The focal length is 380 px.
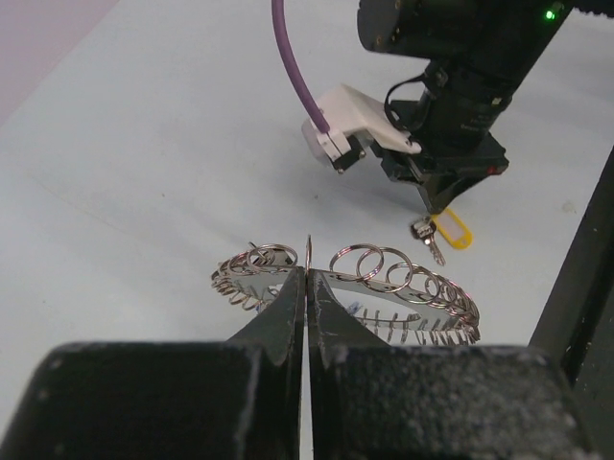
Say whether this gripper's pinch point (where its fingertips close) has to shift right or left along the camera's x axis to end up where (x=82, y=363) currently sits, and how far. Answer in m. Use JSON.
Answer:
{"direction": "left", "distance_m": 0.019}

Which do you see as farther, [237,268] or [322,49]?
[322,49]

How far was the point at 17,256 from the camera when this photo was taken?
0.442 m

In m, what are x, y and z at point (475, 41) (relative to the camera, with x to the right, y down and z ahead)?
(0.097, -0.112, 0.217)

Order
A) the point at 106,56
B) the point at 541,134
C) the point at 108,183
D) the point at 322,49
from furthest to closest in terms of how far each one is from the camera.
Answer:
the point at 106,56 > the point at 322,49 > the point at 108,183 > the point at 541,134

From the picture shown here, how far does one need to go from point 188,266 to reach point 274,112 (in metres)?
0.214

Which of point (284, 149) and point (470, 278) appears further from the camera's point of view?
point (284, 149)

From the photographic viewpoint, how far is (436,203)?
1.168 ft

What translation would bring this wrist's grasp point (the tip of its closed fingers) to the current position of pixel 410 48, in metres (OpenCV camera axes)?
(0.058, -0.121, 0.060)

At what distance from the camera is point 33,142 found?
0.504 metres

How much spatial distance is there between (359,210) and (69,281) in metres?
0.335

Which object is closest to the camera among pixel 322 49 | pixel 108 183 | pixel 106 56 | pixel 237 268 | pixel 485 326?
pixel 237 268

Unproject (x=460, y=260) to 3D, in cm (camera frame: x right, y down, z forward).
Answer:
(14.9, 2.7, 37.0)

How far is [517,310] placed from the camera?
347 mm

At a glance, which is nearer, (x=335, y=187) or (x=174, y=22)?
(x=335, y=187)

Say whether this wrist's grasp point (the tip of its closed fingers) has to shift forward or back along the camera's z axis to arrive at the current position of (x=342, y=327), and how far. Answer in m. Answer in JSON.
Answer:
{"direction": "back", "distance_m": 0.060}

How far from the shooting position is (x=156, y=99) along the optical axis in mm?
500

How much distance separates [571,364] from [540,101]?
0.284m

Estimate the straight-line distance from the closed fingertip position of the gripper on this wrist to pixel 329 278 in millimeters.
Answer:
22

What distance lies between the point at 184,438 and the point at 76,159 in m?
0.551

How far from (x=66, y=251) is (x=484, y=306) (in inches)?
18.12

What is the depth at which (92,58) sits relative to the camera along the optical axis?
0.545 metres

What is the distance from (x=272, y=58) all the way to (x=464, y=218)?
0.321 metres

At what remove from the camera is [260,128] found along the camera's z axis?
459mm

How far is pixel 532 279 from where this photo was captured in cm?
35.5

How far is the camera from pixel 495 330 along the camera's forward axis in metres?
0.343

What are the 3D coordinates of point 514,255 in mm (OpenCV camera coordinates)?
(200, 22, 365)
